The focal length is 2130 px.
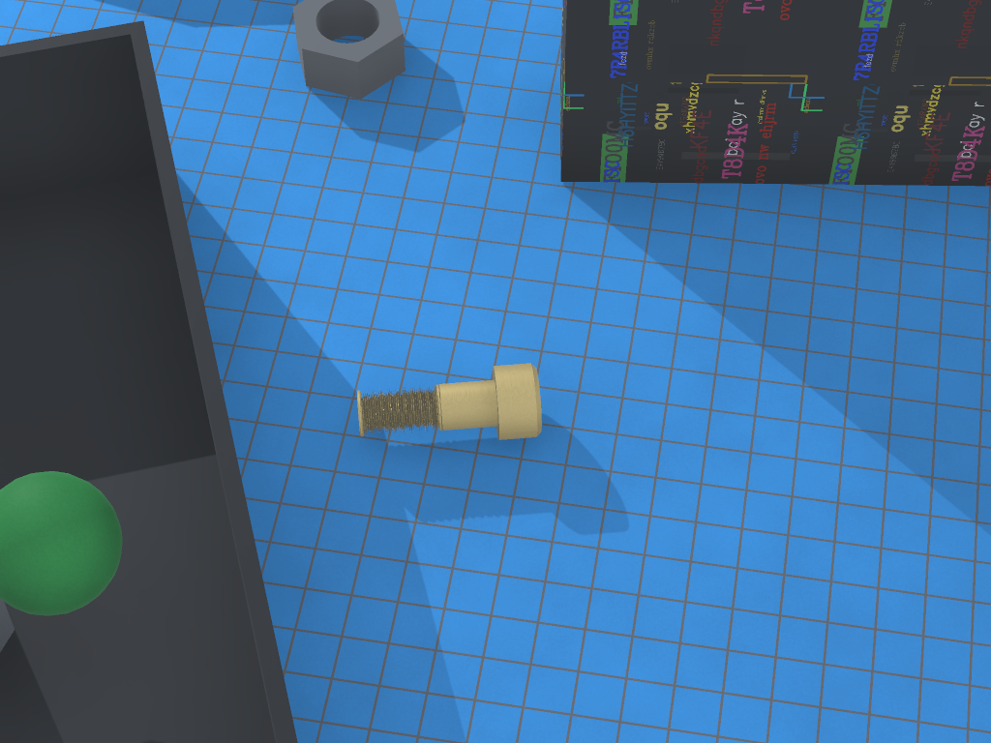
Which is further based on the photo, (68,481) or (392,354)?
(392,354)

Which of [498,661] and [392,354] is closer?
[498,661]

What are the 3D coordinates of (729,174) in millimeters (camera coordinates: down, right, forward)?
(-72, 85, 776)

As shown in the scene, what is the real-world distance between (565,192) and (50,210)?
187mm

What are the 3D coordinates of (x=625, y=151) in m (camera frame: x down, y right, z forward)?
(-0.079, 0.047, 0.766)

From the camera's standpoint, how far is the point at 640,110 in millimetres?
749

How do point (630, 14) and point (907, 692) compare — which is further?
point (630, 14)

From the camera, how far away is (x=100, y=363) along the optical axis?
0.73m

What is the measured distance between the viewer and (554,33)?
826 mm

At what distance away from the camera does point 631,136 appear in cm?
76.0

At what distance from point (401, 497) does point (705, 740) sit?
130mm

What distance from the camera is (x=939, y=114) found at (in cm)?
74.8

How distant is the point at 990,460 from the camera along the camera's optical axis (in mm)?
710

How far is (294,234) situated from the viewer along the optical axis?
767 mm

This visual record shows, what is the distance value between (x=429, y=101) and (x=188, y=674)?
0.25 meters

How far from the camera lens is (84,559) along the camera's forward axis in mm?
617

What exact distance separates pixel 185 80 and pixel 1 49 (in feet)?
0.35
